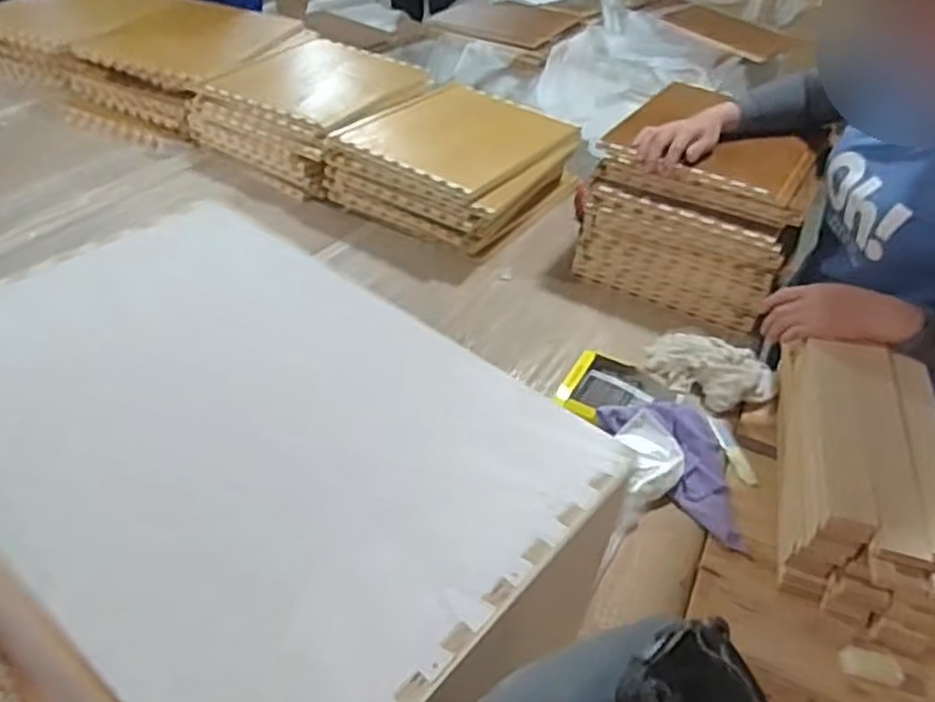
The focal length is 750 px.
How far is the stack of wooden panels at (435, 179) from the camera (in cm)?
128.8
